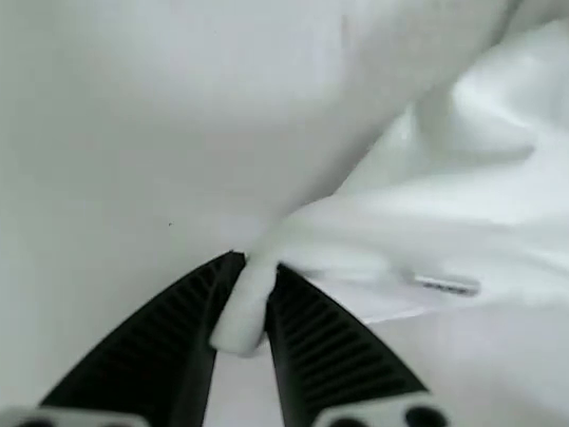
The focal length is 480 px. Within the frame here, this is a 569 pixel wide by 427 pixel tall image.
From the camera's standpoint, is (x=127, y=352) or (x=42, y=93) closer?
(x=127, y=352)

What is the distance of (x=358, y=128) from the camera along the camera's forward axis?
0.202 meters

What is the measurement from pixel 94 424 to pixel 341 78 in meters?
0.163

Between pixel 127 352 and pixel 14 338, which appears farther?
pixel 14 338

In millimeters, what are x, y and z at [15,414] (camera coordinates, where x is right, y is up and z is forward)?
(-42, -31, 74)

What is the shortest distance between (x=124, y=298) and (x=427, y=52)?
0.187 m

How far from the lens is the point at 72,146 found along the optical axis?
9.37 inches

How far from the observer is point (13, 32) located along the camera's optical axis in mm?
234

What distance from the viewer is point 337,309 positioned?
111 millimetres

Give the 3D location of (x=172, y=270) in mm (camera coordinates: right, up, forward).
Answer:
(-56, -28, 238)

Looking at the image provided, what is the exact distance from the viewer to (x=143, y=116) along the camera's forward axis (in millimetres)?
225

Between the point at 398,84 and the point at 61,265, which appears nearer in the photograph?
the point at 398,84

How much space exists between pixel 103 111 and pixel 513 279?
0.639ft

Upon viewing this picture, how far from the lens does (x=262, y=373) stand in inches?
9.31

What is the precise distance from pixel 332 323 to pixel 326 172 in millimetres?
111

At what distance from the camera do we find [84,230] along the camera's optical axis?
24.6 centimetres

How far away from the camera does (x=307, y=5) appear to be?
0.645 feet
